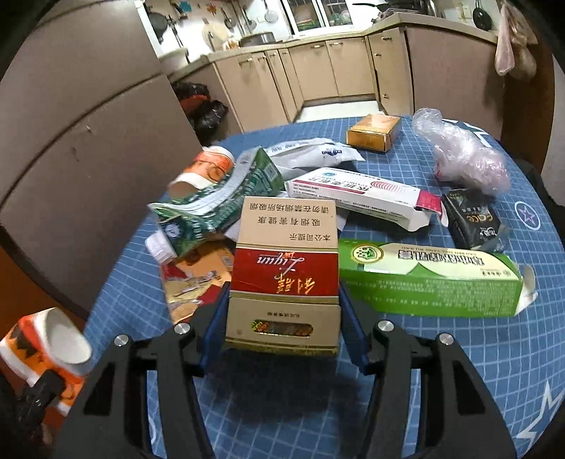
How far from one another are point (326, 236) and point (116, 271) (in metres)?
0.301

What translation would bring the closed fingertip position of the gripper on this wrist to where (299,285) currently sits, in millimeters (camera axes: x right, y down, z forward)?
(6, -12, -31)

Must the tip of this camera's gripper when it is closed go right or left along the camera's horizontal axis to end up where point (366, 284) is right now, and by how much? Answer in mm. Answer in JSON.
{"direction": "right", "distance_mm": 47}

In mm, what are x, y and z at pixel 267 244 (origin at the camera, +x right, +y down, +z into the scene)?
(-9, 6, 110)

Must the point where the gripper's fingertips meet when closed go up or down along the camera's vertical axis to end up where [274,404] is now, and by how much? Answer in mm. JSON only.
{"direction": "down", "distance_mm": 69}

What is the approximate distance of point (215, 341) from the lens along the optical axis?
7.6 centimetres

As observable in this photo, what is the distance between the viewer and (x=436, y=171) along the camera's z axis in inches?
6.92

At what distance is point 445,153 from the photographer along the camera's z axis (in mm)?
149

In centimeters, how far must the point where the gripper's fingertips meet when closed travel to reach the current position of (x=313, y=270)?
3.6

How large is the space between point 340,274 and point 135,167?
1.655ft

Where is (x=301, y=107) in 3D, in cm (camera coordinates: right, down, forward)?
(18.0, -138.5, 210.6)

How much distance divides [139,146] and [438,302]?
1.927 feet

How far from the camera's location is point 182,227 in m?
0.136

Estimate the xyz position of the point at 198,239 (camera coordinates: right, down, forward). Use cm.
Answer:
(-6.0, 0.5, 14.2)

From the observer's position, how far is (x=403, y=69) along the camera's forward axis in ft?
1.969

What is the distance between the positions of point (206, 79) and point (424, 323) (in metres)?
1.090

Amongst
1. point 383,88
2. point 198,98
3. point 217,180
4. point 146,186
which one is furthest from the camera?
point 383,88

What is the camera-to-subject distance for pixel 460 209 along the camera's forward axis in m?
0.135

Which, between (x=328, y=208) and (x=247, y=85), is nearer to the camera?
(x=328, y=208)

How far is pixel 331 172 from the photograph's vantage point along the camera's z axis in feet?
0.614

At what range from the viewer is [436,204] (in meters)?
0.128

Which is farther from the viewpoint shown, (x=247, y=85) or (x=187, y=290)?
(x=247, y=85)

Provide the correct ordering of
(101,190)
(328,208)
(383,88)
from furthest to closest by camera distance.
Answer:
(383,88)
(101,190)
(328,208)

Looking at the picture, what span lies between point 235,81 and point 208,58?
21.6cm

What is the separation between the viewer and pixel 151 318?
6.73 inches

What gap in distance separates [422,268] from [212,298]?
13.2 cm

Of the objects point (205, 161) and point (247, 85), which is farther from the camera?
point (247, 85)
